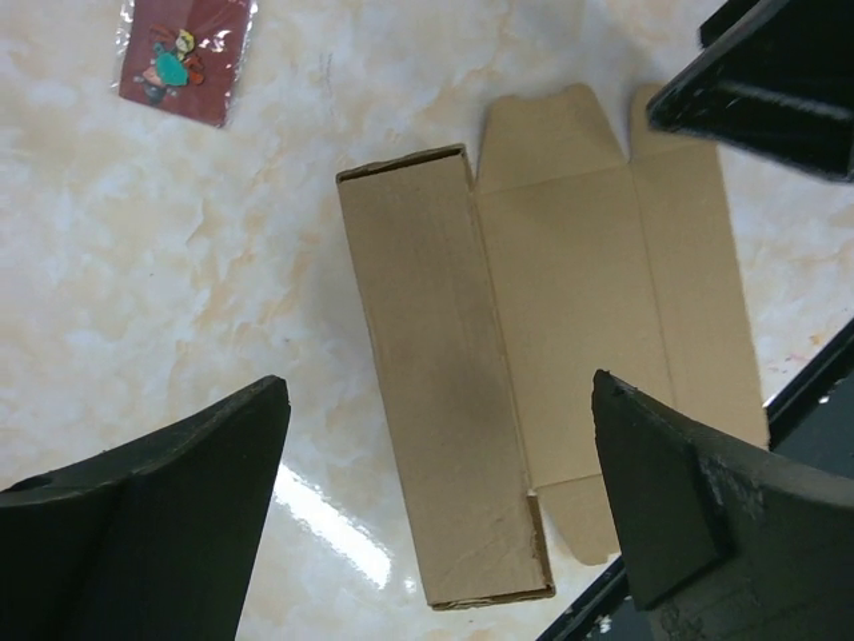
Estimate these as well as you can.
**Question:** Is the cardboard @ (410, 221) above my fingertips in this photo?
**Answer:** Yes.

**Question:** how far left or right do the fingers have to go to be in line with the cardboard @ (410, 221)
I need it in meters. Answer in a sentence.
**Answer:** For the fingers to line up with the cardboard @ (410, 221), the hand should shift 0.011 meters left.

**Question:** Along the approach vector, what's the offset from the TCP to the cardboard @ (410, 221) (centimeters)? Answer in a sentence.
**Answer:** Projected onto the approach axis, the distance from the fingertips to the cardboard @ (410, 221) comes to 7.6 centimeters.

